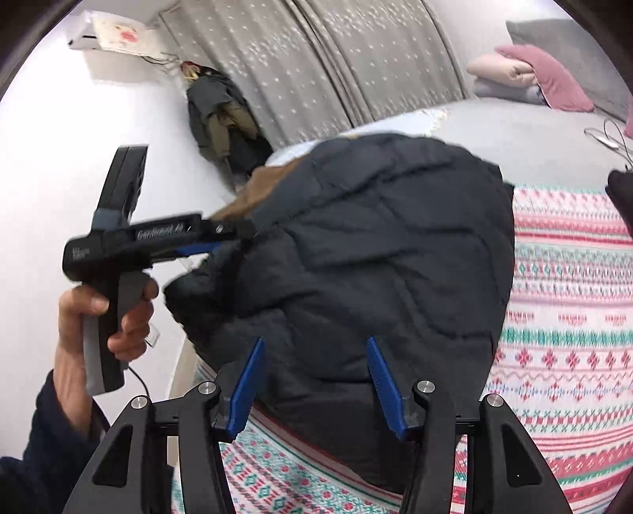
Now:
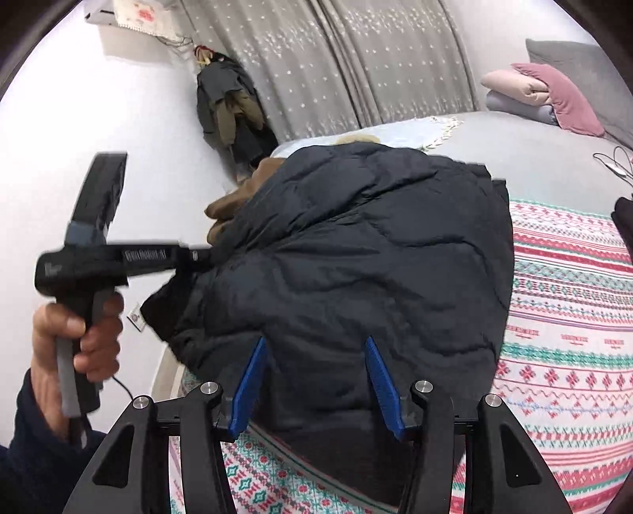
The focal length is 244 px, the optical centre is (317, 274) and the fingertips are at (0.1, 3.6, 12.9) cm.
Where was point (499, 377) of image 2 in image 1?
[496, 363]
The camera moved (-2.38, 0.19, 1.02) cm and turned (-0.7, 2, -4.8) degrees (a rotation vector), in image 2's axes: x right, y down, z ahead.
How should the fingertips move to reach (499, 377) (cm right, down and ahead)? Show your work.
Same point in image 1: (496, 363)
Lens distortion: too large to triangulate
Estimated depth ~ 14.6 cm
Right of the camera ~ 14.9 cm
Down from the camera ~ 8.5 cm
Offset = (right, down, depth) - fingertips = (14.9, 8.5, 14.6) - (0.1, 3.6, 12.9) = (14.8, 4.9, 1.7) cm
If I closed now, would that point be between the fingertips? no
